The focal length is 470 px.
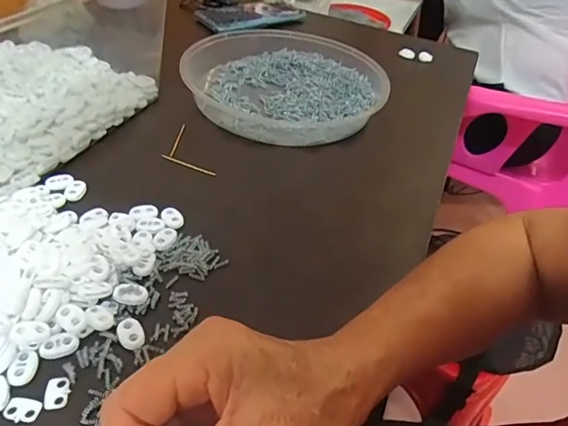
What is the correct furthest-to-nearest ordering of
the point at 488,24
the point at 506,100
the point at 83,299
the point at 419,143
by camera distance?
the point at 488,24, the point at 506,100, the point at 419,143, the point at 83,299

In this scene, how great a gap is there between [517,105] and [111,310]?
85.6 cm

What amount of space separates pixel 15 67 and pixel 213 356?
45.3cm

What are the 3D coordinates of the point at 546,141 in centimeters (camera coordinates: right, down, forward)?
(59.7, -16.2, 106.9)

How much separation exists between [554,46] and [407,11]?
337 mm

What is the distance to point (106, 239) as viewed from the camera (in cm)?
34.4

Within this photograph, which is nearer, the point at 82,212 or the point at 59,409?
the point at 59,409

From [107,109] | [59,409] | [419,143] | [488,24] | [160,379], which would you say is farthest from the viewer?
[488,24]

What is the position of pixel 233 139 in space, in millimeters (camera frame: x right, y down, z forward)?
(-52, -75, 480)

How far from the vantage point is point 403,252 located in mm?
399

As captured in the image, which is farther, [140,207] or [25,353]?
[140,207]

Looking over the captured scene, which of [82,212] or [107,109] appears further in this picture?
[107,109]

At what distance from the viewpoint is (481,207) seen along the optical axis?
1.653 metres

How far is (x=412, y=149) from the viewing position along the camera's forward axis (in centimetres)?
50.8

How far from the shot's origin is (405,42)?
2.268ft

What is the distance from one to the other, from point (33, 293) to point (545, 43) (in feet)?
3.573

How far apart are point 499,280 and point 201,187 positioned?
0.255 metres

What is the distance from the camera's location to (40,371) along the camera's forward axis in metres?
0.278

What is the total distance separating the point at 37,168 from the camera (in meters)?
0.406

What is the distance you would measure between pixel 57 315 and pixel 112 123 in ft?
0.780

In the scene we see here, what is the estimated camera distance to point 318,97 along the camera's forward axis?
0.537 metres

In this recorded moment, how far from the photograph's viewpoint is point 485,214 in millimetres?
1666

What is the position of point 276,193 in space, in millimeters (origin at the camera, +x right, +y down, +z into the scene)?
(-7, -18, 428)
